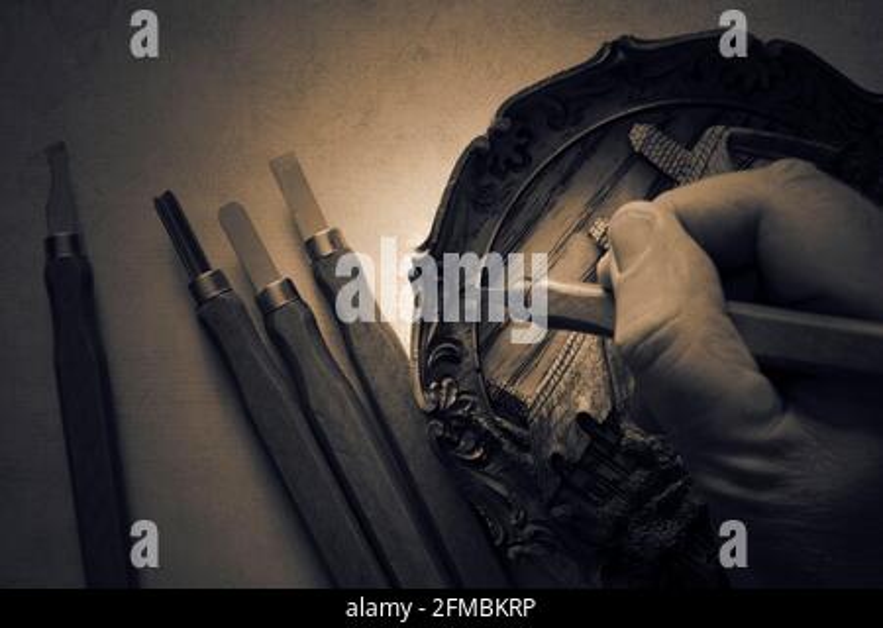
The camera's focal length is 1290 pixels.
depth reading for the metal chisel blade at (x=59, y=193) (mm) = 521
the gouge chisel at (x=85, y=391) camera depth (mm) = 502
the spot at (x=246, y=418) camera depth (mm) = 510
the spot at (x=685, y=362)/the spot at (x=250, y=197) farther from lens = spot at (x=250, y=197)
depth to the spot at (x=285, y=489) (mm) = 504
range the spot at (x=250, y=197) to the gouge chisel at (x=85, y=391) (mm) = 100
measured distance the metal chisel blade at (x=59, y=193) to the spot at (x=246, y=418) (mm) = 119
